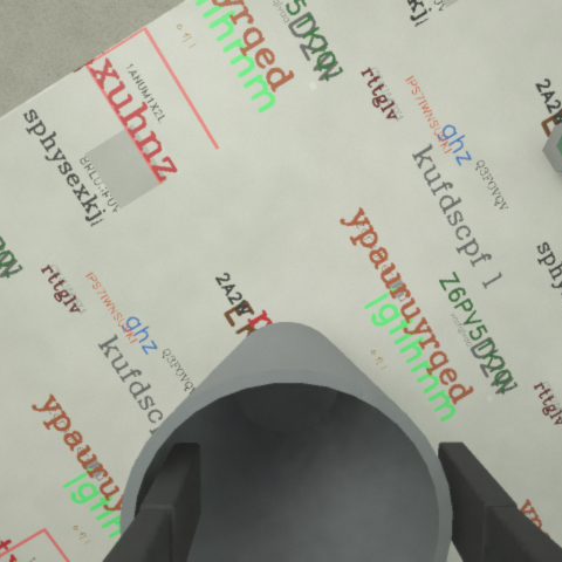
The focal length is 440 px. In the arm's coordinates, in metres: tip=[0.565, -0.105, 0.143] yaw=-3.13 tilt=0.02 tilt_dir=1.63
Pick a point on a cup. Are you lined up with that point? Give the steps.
Cup: at (301, 460)
Spot straight below the gripper: (305, 381)
Error right in the image ≈ -0.003 m
Error up in the image ≈ -0.025 m
Image right, in the arm's axes = (cos(yaw), sin(yaw)) = (cos(-3.13), sin(-3.13)) = (-1.000, -0.012)
Image up, in the arm's axes = (-sin(yaw), cos(yaw)) = (0.012, -1.000)
Move = error right * image right + error up * image up = -0.003 * (-1.000, -0.012) + (-0.025) * (0.012, -1.000) = (0.003, 0.025) m
New position = tip + move = (0.565, -0.105) + (0.003, 0.025) = (0.568, -0.080) m
Distance to move = sqrt(0.003^2 + 0.025^2) = 0.025 m
Lined up (within 0.02 m)? 0.025 >= 0.02, so no
